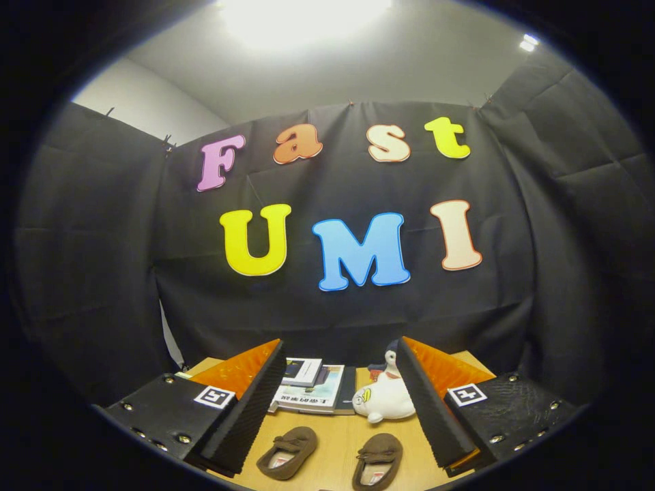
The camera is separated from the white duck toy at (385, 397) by 15.4 in.
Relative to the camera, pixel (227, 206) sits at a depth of 36.4 in.
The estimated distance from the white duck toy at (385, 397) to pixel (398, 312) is 16.9 in.
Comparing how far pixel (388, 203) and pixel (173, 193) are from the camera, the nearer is pixel (388, 203).
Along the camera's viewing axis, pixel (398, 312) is 30.8 in out.
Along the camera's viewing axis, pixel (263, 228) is 35.3 in out.
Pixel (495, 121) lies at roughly 27.2 in from the camera.
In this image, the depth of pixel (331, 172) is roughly 34.7 in.
